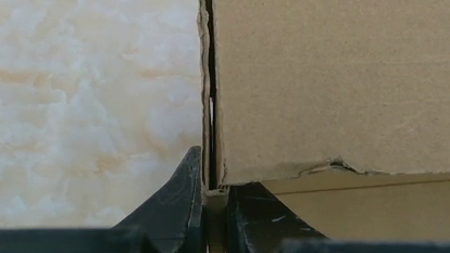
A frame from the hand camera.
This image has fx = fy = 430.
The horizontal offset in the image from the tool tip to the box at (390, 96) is 3.7 cm right.
